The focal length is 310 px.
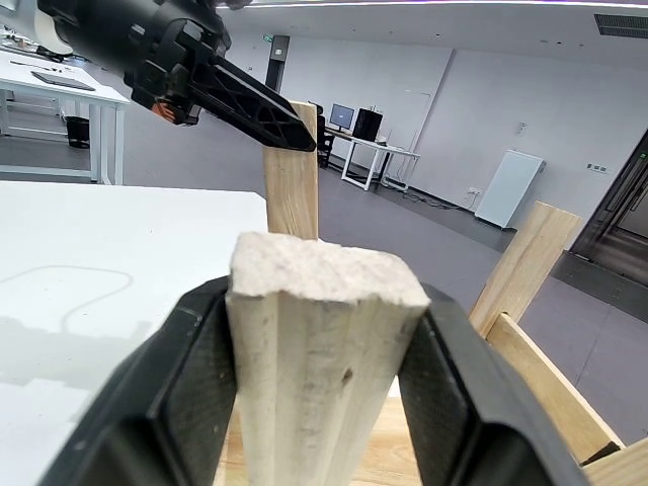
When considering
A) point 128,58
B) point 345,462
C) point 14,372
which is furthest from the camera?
point 14,372

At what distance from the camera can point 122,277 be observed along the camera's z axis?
37.6 cm

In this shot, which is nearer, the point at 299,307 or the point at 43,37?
the point at 299,307

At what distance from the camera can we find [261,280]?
0.067 metres

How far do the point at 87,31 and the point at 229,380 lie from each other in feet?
0.672

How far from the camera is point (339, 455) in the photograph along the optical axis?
0.097m

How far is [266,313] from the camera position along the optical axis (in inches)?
2.59

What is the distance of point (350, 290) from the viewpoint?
0.221ft

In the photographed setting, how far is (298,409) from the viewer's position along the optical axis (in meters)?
0.084

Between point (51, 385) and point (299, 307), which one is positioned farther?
point (51, 385)

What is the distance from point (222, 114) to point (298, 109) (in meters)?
0.044

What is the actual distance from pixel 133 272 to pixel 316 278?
1.311ft

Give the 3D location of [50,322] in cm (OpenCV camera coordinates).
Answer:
(-26.1, 6.0, 29.2)

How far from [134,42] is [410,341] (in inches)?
7.66

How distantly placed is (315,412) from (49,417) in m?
0.248

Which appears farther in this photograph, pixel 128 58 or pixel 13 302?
pixel 13 302

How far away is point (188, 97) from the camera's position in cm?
16.8

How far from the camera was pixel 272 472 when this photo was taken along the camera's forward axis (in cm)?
9.9

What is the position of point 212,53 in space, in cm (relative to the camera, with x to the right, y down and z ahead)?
(-5.8, -10.8, 16.1)

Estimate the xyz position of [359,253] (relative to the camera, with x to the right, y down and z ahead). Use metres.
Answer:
(0.009, -0.002, 0.079)

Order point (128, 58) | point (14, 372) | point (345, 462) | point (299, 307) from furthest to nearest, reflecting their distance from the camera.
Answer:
point (14, 372)
point (128, 58)
point (345, 462)
point (299, 307)

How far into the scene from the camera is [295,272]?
7.0 cm
